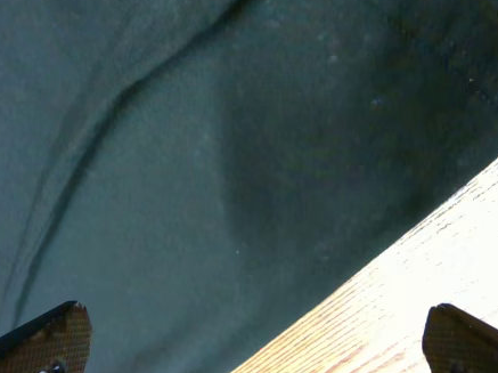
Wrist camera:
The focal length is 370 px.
In the gripper frame, what's the up/down move from the current aim to the dark cloth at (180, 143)? A rough figure will do.
up by 18 mm
How far forward is the dark cloth, measured from the fingertips along where the gripper points? A rough figure will do.
92 mm
Is the dark cloth left or right of the gripper, and by how much? A rough figure will do.
left by 36 mm
